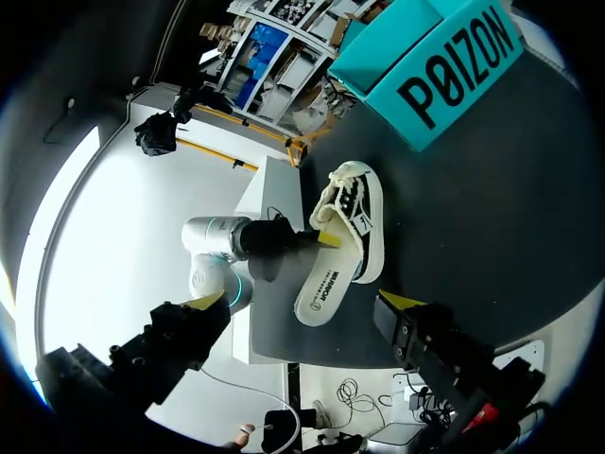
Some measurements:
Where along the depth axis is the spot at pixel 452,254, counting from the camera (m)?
0.217 m
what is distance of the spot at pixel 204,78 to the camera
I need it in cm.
201.7 cm
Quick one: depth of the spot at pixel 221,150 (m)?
1.988 m
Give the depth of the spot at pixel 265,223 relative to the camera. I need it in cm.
37.5 cm
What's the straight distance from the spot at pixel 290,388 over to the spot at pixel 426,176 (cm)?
195.7 cm
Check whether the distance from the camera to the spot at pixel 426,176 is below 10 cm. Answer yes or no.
No
